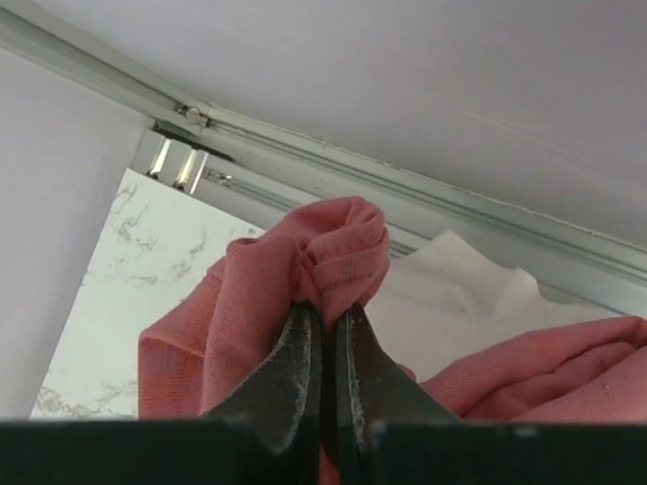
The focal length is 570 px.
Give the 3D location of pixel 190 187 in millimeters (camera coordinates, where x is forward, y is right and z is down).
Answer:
(438, -102, -42)

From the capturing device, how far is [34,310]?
0.44 m

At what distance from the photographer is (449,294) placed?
0.980 ft

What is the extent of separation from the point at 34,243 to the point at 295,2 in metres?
0.34

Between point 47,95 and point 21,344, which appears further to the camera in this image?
point 21,344

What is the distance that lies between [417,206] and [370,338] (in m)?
0.27

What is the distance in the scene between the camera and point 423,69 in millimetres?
171

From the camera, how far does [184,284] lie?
1.350 ft

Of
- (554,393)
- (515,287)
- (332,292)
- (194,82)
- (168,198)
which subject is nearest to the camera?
(332,292)

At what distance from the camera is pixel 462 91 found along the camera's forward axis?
0.18 meters

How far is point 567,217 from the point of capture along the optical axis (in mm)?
309

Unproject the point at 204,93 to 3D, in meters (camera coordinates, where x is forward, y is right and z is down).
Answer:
(0.415, -0.086, -0.108)

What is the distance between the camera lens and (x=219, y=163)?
1.428 ft

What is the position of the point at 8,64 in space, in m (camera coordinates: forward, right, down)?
(0.360, -0.199, -0.112)

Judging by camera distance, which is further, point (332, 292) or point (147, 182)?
point (147, 182)

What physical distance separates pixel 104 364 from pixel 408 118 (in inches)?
12.38

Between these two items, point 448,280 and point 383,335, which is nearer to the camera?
point 383,335

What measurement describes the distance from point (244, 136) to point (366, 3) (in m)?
0.31

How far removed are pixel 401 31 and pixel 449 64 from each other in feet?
0.06

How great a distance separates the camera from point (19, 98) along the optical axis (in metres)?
0.38

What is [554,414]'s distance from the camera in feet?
0.76

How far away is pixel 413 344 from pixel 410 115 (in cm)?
11.7

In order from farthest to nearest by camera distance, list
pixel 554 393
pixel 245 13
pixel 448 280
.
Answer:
pixel 448 280, pixel 554 393, pixel 245 13
